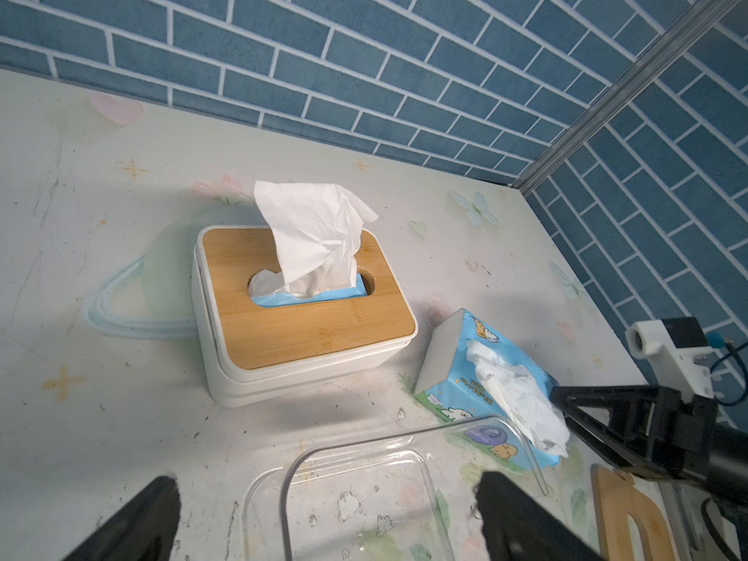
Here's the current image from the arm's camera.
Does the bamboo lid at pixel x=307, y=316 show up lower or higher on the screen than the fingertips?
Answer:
higher
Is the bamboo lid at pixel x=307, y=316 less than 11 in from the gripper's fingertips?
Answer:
yes
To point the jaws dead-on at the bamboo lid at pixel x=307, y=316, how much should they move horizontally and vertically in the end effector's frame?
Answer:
left by 0.6 in and down by 1.3 in
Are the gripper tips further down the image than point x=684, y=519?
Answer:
no
